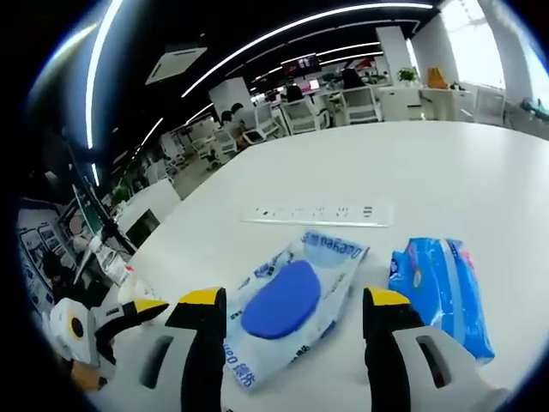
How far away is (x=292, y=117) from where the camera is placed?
2.230 metres

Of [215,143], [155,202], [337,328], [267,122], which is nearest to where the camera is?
[337,328]

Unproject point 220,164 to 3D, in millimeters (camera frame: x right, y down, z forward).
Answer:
(-1441, -920, 3448)

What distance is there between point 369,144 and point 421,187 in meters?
0.267

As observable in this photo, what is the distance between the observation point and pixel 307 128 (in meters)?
2.211

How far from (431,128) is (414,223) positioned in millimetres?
519

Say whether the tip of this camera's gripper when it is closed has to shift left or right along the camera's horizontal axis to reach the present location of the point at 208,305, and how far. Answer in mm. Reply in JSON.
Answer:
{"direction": "left", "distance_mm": 53}

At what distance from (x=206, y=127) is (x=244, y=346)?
5013 mm

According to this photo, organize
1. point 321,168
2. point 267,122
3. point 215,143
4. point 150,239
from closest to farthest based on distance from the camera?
point 321,168 < point 150,239 < point 267,122 < point 215,143

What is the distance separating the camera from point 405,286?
12.7cm

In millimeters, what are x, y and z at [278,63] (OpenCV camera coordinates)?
(-312, -3519, 3325)

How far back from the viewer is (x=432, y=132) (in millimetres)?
431

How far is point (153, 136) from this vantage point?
3.717 m

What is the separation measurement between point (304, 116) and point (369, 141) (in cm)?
191.8

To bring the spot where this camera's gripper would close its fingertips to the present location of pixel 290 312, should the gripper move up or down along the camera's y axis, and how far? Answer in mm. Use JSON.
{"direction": "down", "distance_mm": 52}

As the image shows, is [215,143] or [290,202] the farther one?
[215,143]

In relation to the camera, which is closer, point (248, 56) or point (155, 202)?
point (155, 202)

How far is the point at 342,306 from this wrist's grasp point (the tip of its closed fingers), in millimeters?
80

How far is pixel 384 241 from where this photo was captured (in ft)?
0.718

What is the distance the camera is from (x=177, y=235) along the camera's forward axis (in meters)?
0.449

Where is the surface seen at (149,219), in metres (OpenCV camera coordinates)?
(-1.472, 0.104, 1.466)

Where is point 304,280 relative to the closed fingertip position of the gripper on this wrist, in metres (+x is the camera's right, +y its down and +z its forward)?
(0.004, 0.025, 0.068)

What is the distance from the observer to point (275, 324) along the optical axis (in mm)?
162

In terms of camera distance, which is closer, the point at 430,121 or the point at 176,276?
the point at 176,276

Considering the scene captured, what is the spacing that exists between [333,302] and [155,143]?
5667 millimetres

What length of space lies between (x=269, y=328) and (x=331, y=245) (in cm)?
12.3

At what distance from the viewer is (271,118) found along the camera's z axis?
7.767 ft
